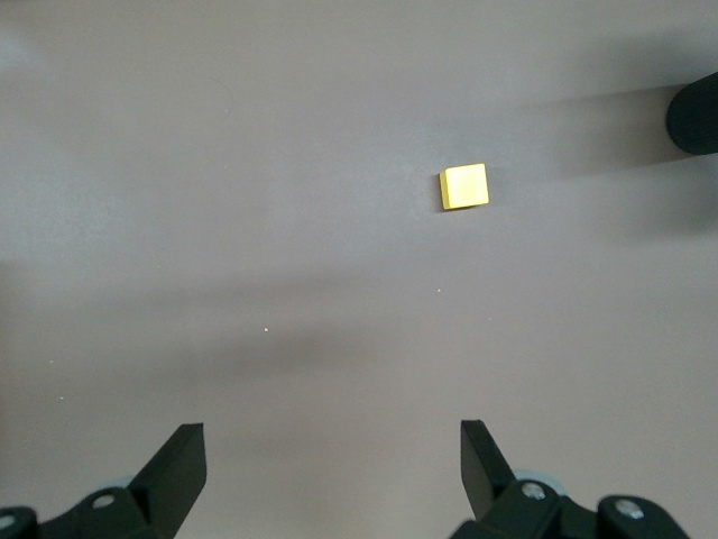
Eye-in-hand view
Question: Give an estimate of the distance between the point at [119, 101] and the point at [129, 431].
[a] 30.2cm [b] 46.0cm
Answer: b

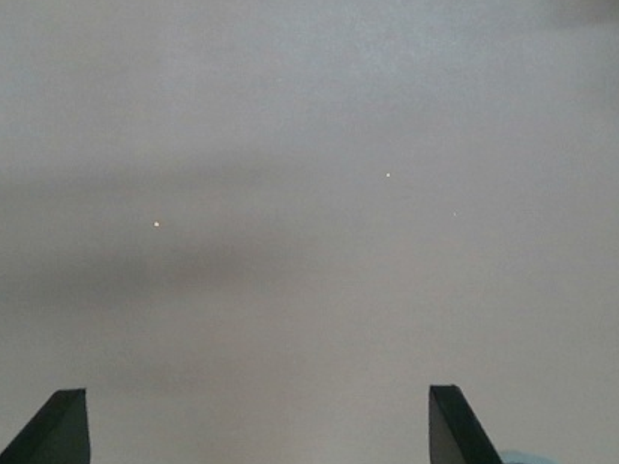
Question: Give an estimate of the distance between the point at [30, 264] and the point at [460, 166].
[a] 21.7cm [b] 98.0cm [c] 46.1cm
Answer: c

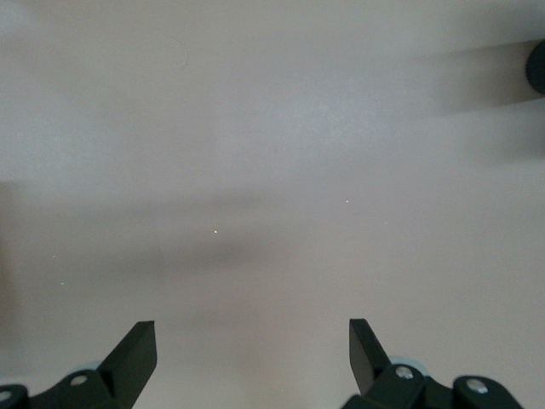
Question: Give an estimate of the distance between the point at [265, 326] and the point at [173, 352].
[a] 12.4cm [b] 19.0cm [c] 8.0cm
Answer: b

